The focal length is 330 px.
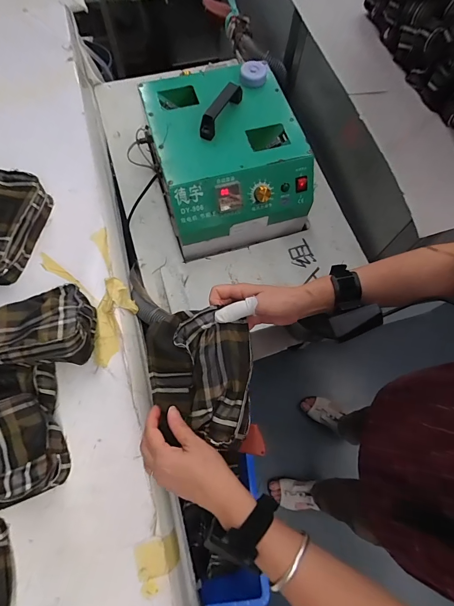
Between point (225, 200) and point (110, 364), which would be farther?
point (225, 200)

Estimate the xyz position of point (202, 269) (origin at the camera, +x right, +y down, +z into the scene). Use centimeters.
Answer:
(-5.7, -7.9, 76.2)

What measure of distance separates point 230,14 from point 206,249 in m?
0.883

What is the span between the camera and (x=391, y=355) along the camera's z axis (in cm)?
128.0

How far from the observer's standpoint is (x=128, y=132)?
0.888 metres

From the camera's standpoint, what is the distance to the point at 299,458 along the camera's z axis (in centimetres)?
120.7

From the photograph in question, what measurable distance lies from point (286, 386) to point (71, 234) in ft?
3.273

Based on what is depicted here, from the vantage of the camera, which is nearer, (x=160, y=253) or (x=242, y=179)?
(x=242, y=179)

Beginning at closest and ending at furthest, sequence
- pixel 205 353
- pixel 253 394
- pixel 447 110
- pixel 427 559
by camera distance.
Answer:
1. pixel 205 353
2. pixel 427 559
3. pixel 447 110
4. pixel 253 394

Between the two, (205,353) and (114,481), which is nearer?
(205,353)

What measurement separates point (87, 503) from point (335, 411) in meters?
0.989

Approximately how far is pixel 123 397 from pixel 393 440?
0.496 metres

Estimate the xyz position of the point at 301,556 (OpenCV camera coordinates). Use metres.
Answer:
(0.074, 0.253, 0.326)

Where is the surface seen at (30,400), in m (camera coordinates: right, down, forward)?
(-0.274, 0.135, 0.453)

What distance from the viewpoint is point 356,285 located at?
446 mm

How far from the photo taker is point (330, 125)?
908 mm

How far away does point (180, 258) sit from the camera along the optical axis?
764 mm

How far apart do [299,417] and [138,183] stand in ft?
3.315

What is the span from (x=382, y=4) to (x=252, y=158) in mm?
479

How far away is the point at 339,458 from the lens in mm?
1193

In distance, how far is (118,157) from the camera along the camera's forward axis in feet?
3.003

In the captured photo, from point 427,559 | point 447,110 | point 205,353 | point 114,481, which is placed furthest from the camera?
point 447,110

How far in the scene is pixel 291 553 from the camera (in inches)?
12.78
